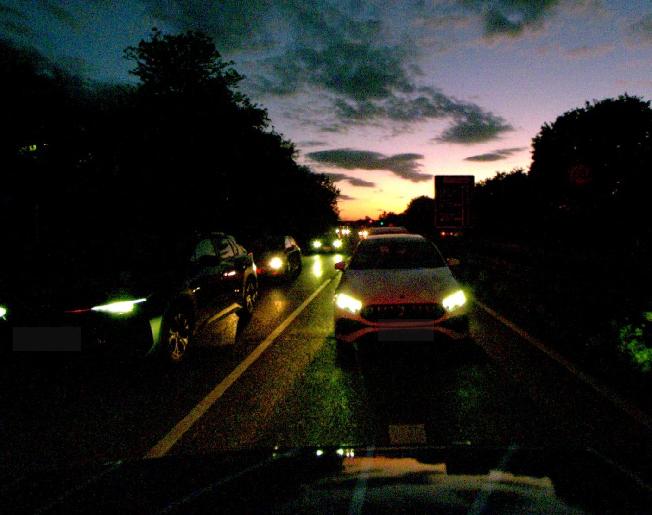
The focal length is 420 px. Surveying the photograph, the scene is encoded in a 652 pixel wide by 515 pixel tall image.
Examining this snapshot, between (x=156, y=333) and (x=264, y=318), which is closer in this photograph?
(x=156, y=333)

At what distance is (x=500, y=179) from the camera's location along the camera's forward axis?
2205 inches

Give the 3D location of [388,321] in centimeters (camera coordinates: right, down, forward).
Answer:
(73, 74, 487)

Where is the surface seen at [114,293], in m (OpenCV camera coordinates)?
(-2.43, 0.41, 5.27)

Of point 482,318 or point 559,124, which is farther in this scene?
point 559,124

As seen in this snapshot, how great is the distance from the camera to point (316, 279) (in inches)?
570

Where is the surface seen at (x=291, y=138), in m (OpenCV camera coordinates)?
(-4.91, -17.42, 61.93)

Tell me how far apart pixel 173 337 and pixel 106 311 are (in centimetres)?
81

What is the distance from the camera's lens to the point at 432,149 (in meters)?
25.0

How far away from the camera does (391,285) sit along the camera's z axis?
5.72 metres

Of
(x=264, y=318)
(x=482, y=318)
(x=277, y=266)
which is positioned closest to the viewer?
(x=482, y=318)

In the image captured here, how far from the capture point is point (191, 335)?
5665 millimetres

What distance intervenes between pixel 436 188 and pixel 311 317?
1924 cm

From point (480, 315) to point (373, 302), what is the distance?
3.46 m

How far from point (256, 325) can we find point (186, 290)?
8.25ft

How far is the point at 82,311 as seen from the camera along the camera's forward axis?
184 inches

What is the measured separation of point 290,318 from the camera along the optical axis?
8.32 m

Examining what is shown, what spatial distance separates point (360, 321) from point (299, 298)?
579cm

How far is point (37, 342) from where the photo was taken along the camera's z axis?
4.47 metres

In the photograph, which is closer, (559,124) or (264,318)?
(264,318)

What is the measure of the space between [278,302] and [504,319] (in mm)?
5296

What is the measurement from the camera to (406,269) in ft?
23.8

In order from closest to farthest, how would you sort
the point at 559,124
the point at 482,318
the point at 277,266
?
the point at 482,318
the point at 277,266
the point at 559,124
